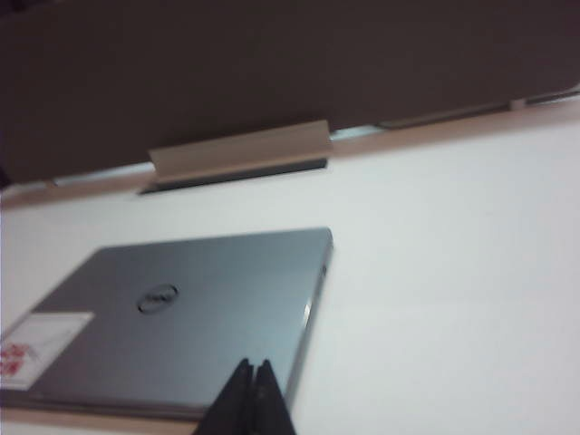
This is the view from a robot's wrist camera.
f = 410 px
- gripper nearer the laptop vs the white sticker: The laptop.
